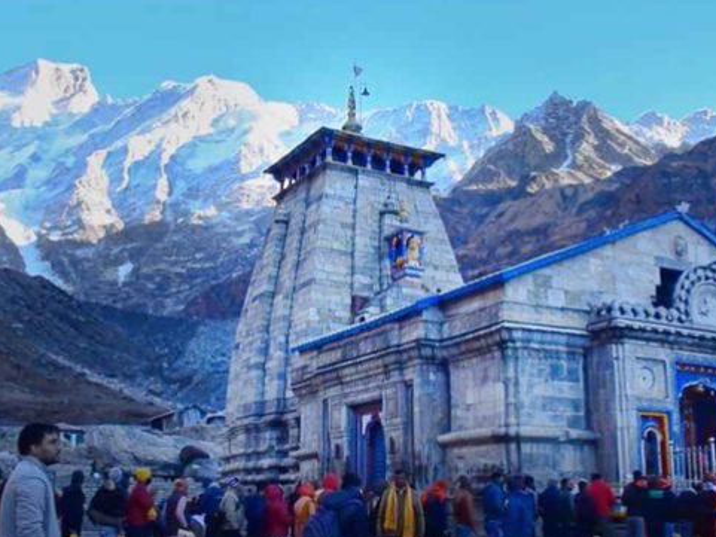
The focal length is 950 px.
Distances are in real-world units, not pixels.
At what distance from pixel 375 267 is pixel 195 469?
15156 millimetres

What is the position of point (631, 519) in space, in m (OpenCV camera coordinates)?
(4.67, 4.29, 16.25)

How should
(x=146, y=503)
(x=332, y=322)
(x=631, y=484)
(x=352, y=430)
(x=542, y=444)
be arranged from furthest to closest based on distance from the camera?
(x=332, y=322)
(x=352, y=430)
(x=542, y=444)
(x=631, y=484)
(x=146, y=503)

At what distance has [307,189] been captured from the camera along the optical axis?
1467 inches

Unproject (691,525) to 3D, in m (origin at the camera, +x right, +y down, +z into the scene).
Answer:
(6.00, 4.64, 17.15)

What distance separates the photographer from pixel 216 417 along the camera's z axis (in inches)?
2448

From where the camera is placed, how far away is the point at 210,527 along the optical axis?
16199 mm

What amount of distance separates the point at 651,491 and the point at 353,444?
1062 cm

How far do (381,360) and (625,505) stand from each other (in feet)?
27.5

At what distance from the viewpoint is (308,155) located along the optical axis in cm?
3794

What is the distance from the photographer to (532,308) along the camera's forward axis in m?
20.9

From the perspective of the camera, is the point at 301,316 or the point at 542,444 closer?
the point at 542,444

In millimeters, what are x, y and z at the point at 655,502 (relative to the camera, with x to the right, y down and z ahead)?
(4848, 3807, 15516)

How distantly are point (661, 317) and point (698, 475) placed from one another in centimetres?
357

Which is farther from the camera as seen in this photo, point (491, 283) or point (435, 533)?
point (491, 283)

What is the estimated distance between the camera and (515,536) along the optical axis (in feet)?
37.2

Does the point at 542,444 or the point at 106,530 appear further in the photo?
the point at 542,444

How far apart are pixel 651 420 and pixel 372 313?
12010 millimetres

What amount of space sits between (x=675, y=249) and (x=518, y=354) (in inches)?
234

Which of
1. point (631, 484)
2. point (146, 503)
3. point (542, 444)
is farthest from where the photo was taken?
point (542, 444)

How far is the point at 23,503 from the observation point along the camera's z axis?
18.8 ft

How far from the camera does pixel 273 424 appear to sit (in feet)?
107

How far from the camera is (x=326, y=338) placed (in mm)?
26428
